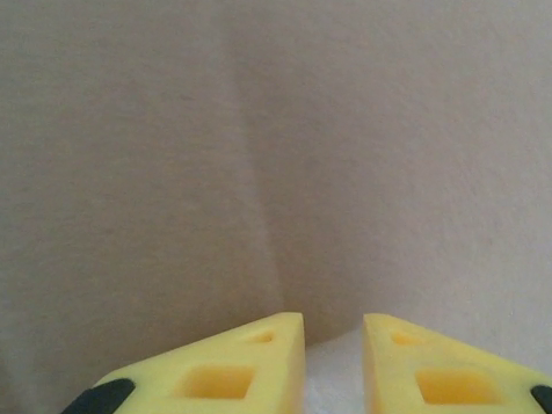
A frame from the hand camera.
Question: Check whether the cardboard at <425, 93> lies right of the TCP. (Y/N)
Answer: Y.

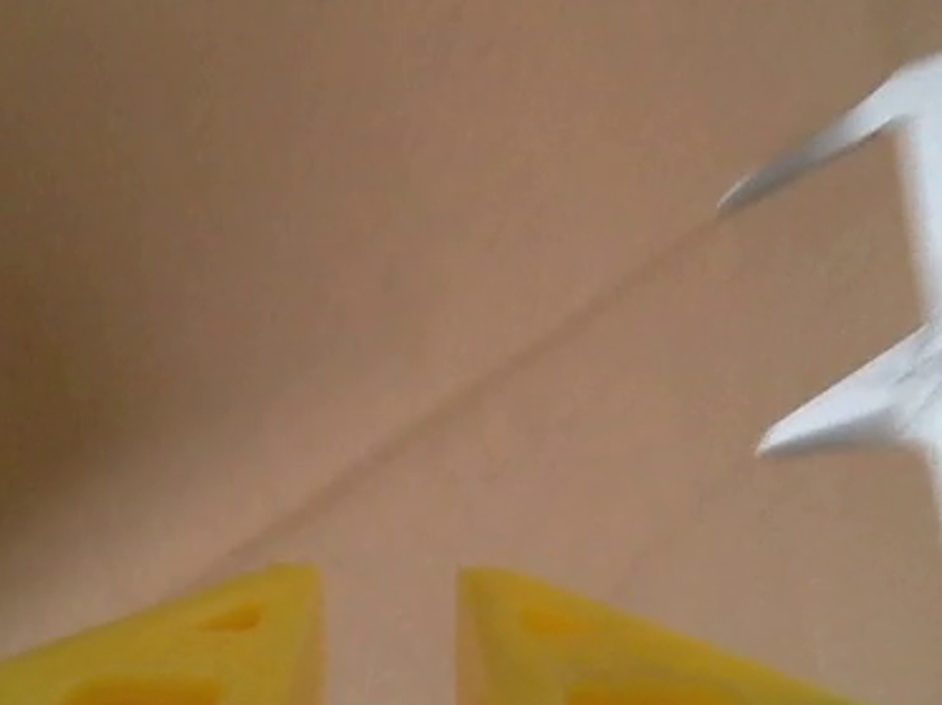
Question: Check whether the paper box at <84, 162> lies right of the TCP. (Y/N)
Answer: N.

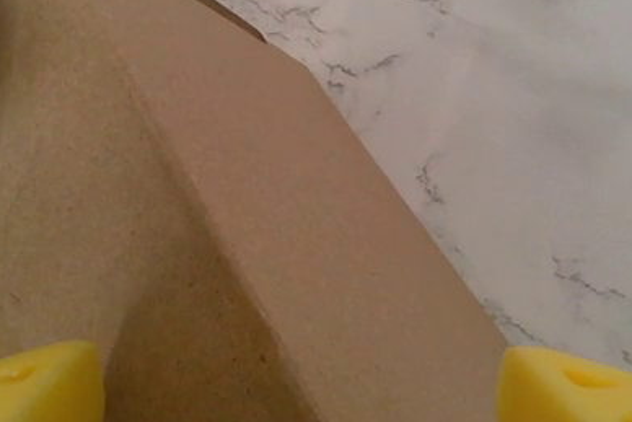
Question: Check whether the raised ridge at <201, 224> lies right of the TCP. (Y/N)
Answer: N.

